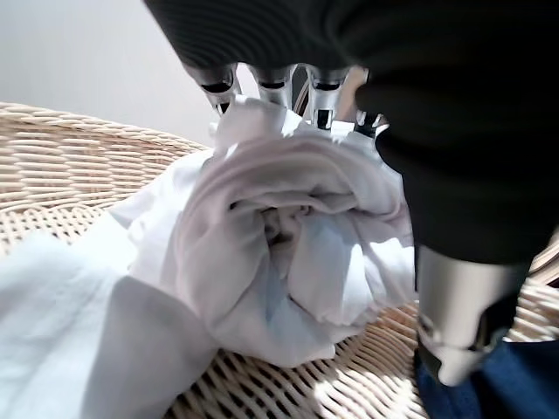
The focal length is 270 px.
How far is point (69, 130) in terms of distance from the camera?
0.23 meters

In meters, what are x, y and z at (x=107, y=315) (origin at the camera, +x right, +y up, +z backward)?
(-0.065, -0.033, -0.101)

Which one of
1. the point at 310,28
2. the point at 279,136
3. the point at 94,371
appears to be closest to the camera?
the point at 310,28

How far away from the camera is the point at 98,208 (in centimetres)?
25.0

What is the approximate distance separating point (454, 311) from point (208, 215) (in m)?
0.09

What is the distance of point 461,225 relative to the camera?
0.06 meters

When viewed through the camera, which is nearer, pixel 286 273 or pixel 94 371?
pixel 94 371

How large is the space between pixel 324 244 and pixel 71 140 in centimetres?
24.2

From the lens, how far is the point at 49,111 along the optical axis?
0.709 ft

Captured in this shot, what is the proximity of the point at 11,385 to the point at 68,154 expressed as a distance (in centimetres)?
22.3

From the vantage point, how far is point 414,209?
65 mm

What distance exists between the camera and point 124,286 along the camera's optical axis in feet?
0.35

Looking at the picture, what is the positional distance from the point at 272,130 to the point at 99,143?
0.727ft

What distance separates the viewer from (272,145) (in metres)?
0.12

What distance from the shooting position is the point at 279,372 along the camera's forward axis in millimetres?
121

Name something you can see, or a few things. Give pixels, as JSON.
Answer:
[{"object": "bunched white garment", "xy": [288, 245]}]

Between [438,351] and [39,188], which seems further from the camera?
[39,188]

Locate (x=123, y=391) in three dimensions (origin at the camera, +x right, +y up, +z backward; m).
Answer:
(-0.051, -0.053, -0.087)
